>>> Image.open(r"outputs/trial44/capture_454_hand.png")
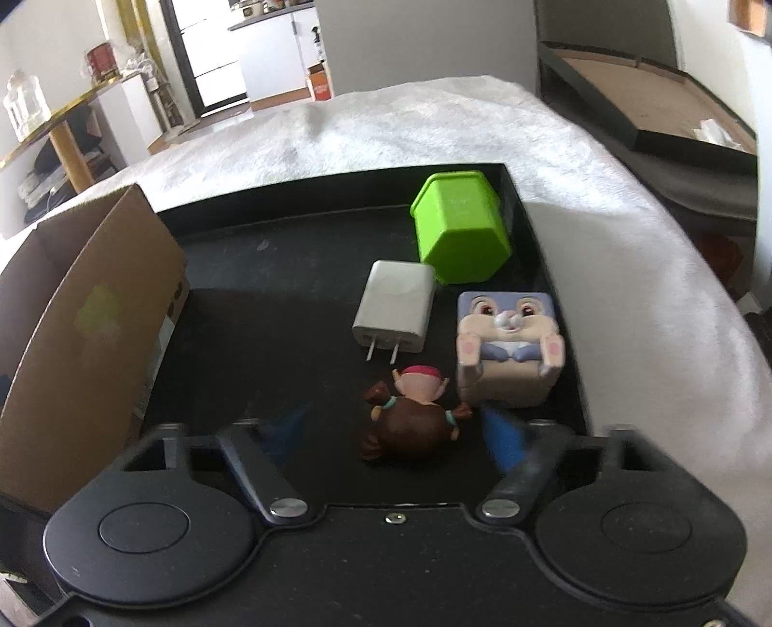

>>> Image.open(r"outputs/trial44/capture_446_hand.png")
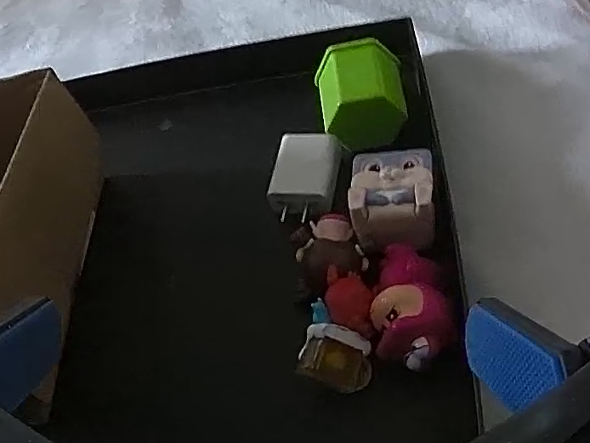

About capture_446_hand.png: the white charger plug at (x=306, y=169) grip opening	3.5 cm
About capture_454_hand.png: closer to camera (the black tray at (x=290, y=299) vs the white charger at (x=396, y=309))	The white charger
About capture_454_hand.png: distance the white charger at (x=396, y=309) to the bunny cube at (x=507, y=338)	5.8 cm
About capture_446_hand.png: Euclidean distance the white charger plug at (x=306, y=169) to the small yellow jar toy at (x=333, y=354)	11.0 cm
